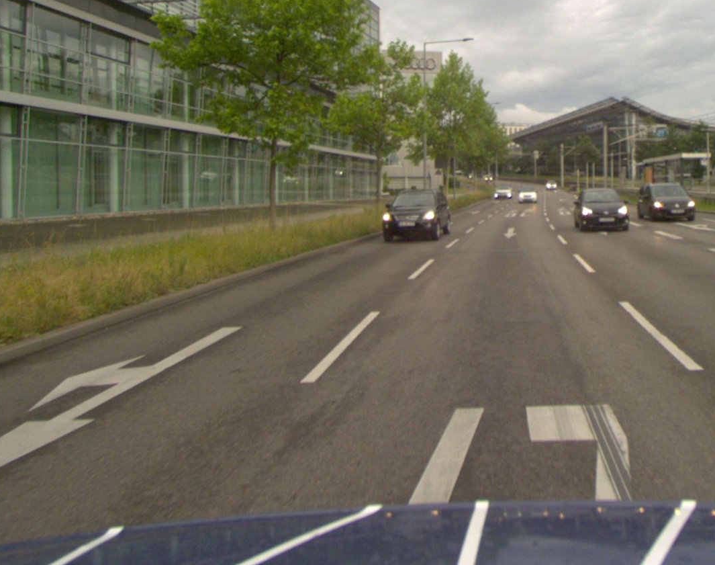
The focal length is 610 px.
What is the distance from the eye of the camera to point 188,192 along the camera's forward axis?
3353 cm

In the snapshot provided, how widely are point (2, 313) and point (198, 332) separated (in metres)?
2.09

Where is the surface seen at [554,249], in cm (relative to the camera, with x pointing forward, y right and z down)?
(1554, 527, -82)

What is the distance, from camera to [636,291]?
353 inches

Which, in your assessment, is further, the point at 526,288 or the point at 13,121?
the point at 13,121

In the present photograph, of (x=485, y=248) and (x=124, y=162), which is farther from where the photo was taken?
(x=124, y=162)

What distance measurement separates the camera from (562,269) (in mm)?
11812

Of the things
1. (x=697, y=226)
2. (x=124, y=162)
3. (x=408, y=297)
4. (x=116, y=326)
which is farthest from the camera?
(x=124, y=162)

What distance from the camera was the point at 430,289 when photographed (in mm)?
10496

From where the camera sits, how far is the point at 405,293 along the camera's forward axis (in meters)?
10.3

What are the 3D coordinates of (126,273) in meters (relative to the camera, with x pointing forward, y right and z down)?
(11.54, -3.76, -0.24)

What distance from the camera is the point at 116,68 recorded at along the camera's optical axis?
2795 cm

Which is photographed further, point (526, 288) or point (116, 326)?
point (526, 288)

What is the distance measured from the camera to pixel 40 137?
25.8 m

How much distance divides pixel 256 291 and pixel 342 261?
14.2 feet

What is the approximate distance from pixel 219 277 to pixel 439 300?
4.78 metres

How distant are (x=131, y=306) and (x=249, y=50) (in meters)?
10.2

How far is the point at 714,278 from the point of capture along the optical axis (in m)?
9.63

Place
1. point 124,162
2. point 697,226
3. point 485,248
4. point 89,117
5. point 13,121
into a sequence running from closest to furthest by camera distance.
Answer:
point 485,248 < point 697,226 < point 13,121 < point 89,117 < point 124,162

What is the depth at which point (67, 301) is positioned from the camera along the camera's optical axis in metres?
8.91

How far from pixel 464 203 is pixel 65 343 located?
4356cm

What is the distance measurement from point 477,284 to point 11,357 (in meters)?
6.49

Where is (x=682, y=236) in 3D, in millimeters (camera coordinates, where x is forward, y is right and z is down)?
(17000, 9877, -1276)
